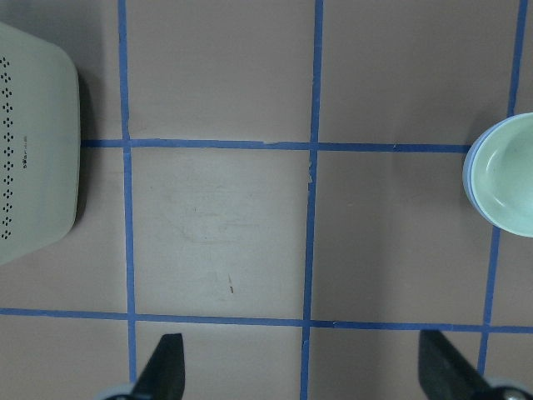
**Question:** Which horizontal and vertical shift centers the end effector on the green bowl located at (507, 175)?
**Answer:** right by 28.6 centimeters and up by 5.6 centimeters

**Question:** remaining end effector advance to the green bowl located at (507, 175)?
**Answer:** 32.6 centimeters

